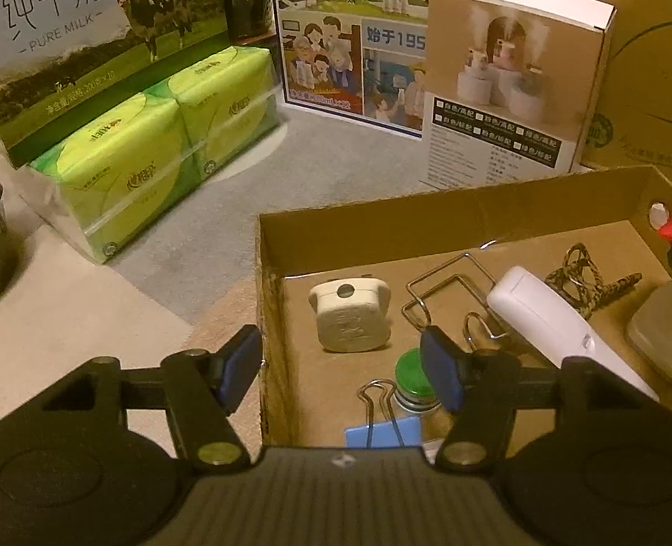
Tell me how far it is between the blue clip seen at (x=384, y=429) and the box seen at (x=472, y=212). In cm, please. Digits only.
=> 16
Estimate depth: the box seen at (x=472, y=212). In cm, please. Digits only.
=> 28
Tell me the depth offset from the spot at (x=199, y=439) to the blue clip seen at (x=384, y=429). In cm, please. Digits only.
=> 14
